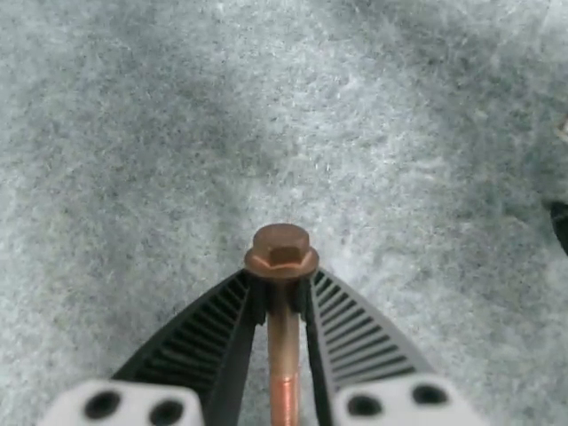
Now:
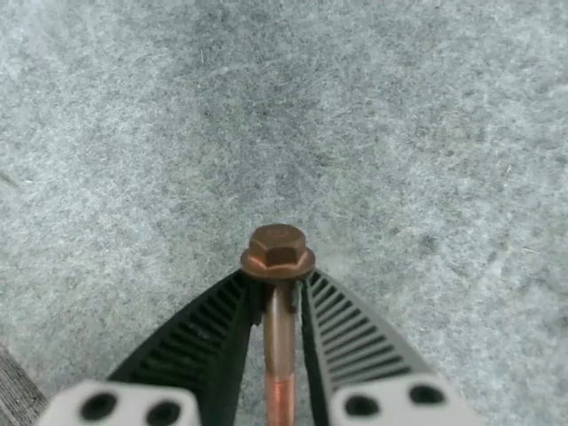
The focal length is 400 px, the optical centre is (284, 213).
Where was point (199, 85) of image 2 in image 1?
[52, 190]
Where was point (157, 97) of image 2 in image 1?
[20, 212]
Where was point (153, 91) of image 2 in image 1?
[14, 209]
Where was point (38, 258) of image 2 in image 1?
out of view
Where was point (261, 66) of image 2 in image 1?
[99, 155]
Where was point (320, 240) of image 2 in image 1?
[198, 283]
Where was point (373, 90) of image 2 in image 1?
[197, 144]
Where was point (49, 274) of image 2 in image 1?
out of view
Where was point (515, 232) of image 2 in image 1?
[352, 217]
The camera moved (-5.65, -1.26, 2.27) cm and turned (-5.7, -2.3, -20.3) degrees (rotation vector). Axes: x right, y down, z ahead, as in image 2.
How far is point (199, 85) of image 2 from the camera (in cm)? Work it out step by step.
Match in image 1: (52, 190)
Lens distortion: small
Without the rotation = (52, 190) rotated by (5.7, 2.3, 20.3) degrees = (97, 75)
Shift in x = 97 - 199 = -102 px
Pixels from centre = 97 - 284 = -187 px
Depth = (focal length × move right - pixels from centre × move ahead) / shift = (400 × (-5.65) - (-187) × 2.27) / (-102) = (-2260 - (-424.49)) / (-102) = -1835.51 / (-102) = 18.0 cm
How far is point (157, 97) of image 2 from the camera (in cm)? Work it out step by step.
Match in image 1: (20, 212)
Lens distortion: small
Without the rotation = (20, 212) rotated by (5.7, 2.3, 20.3) degrees = (61, 85)
Shift in x = 61 - 157 = -96 px
Pixels from centre = 61 - 284 = -223 px
Depth = (focal length × move right - pixels from centre × move ahead) / shift = (400 × (-5.65) - (-223) × 2.27) / (-96) = (-2260 - (-506.21)) / (-96) = -1753.79 / (-96) = 18.3 cm
